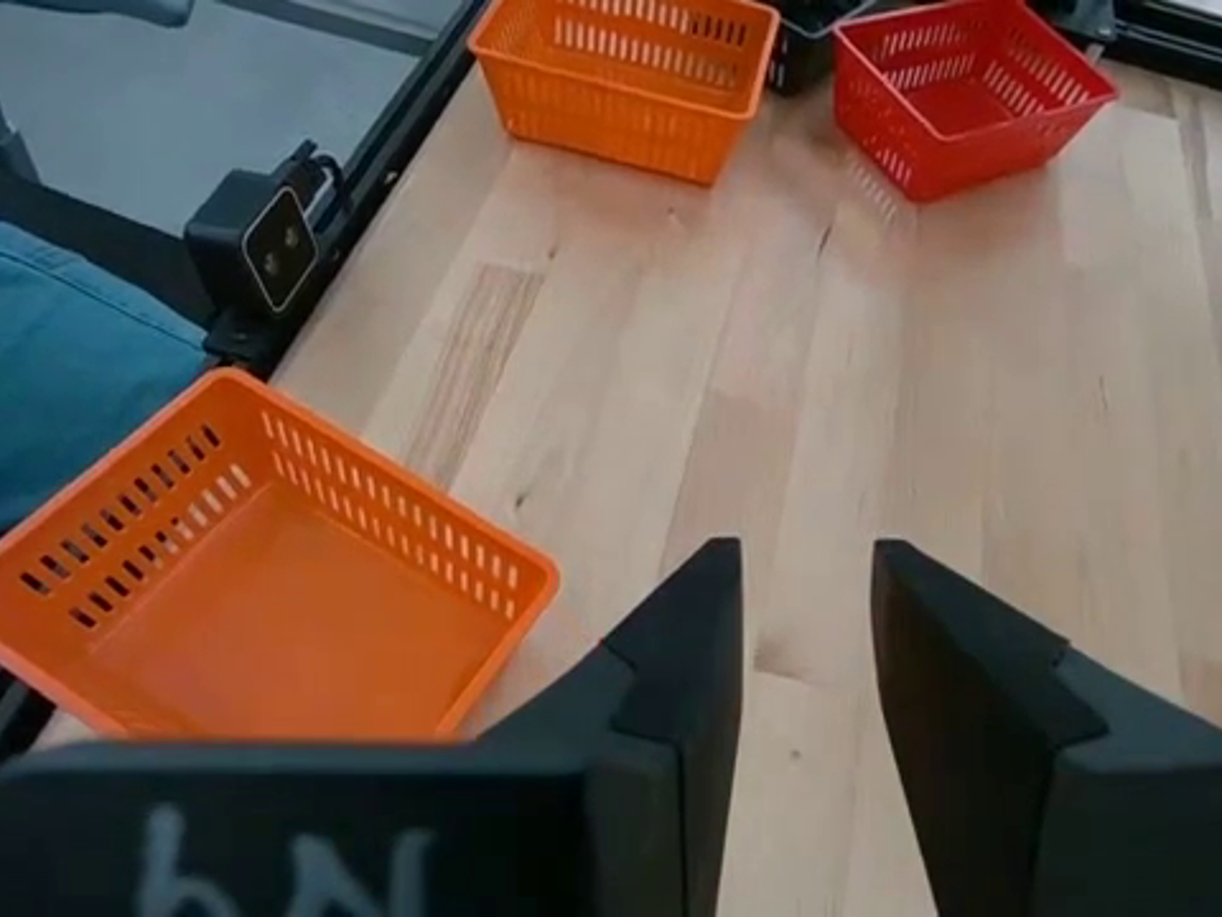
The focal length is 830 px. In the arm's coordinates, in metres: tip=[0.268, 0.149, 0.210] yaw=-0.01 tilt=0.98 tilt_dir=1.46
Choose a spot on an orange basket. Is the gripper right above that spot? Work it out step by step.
Orange basket: pixel (248, 589)
Spot straight below the gripper: (654, 873)
Gap right in the picture ≈ -0.157 m
Gap up in the picture ≈ 0.089 m
Picture right, in the arm's axes = (cos(yaw), sin(yaw)) = (cos(-0.01), sin(-0.01)) = (1.000, -0.010)
Picture up, in the arm's axes = (-sin(yaw), cos(yaw)) = (0.010, 1.000)
Move = gap right × picture right + gap up × picture up = -0.157 × (1.000, -0.010) + 0.089 × (0.010, 1.000) = (-0.156, 0.091) m
Goal = tip + move = (0.268, 0.149) + (-0.156, 0.091) = (0.112, 0.240) m
Distance to move = √((-0.156)² + 0.091²) = 0.181 m
Lined up (within 0.02 m)? 0.181 ≥ 0.02, so no
